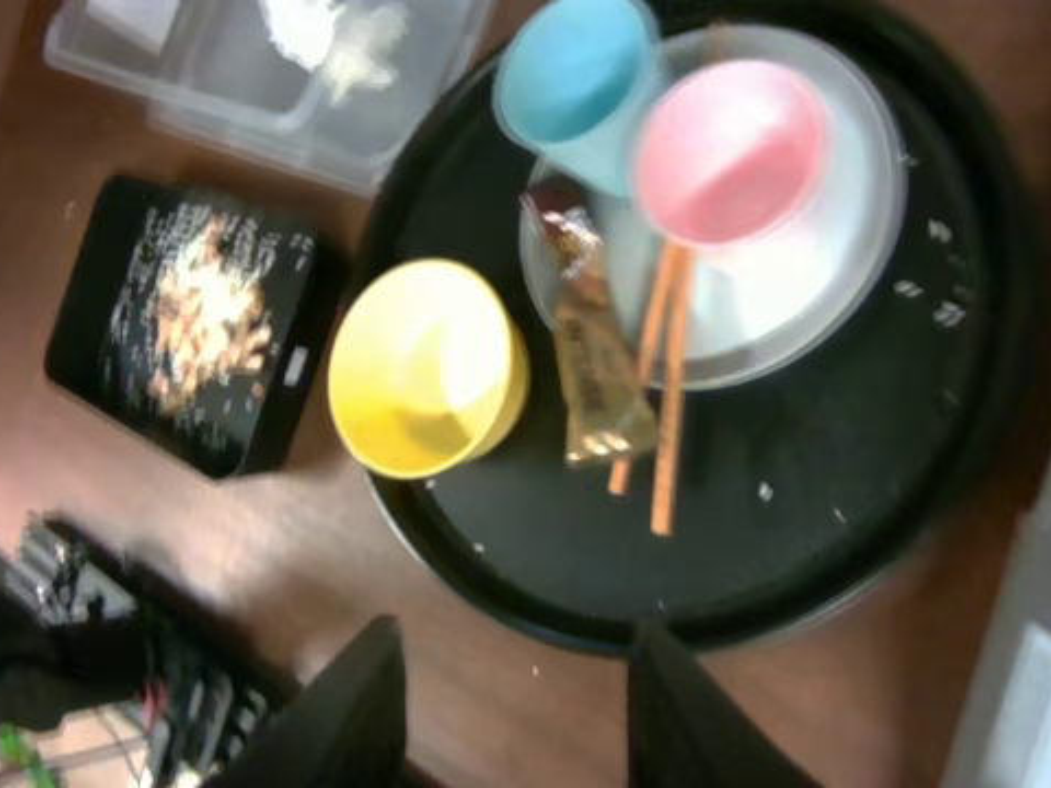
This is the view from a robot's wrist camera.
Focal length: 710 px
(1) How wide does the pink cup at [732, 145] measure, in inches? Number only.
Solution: 2.9
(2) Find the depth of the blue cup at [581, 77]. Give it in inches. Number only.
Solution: 13.8
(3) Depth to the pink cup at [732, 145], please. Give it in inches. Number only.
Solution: 11.2
